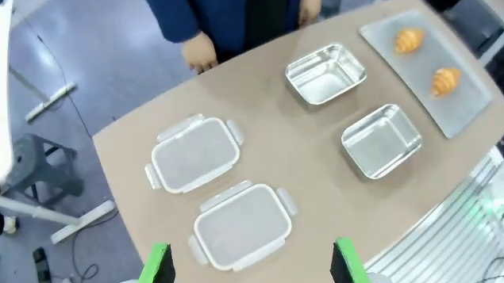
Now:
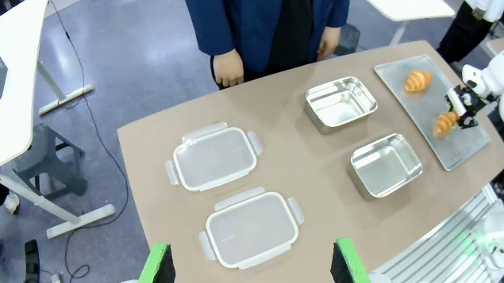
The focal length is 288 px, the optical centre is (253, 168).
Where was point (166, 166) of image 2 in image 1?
[146, 170]
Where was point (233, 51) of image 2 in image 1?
[201, 34]
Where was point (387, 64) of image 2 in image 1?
[373, 24]
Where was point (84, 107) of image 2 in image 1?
[69, 106]
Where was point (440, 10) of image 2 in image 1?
out of view
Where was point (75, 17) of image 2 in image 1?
[48, 15]
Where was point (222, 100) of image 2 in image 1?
[196, 88]
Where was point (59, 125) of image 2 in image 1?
[47, 129]
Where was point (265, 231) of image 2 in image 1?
[256, 227]
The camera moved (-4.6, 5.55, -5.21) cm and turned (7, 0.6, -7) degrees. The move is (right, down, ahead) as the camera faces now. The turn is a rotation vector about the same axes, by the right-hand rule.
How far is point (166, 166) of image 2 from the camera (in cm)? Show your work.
Same point in image 1: (146, 170)
Lens distortion: too large to triangulate
Estimated depth ≈ 67.8 cm
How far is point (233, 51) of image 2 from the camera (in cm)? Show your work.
Same point in image 1: (201, 34)
Lens distortion: too large to triangulate
Estimated depth ≈ 72.9 cm
